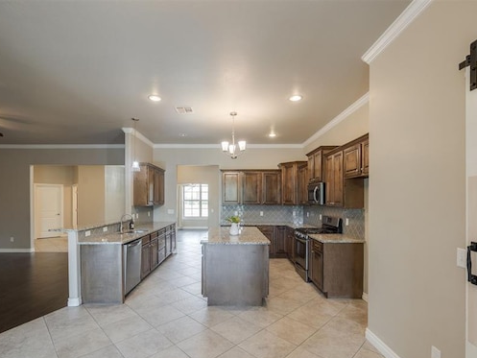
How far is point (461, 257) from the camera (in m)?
1.502
